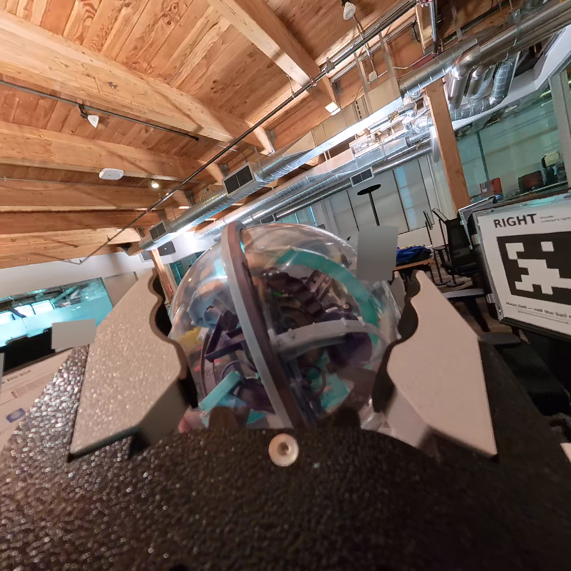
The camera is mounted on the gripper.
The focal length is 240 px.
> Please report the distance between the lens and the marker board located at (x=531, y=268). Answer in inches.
Around 20.2 in.
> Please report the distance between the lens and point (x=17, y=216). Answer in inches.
Around 163.4 in.
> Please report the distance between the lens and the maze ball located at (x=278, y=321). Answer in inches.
Around 5.2 in.
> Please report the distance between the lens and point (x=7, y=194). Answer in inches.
Around 128.6 in.
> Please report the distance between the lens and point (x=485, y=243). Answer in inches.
Around 23.5 in.
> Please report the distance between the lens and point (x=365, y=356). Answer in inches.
Around 5.4 in.
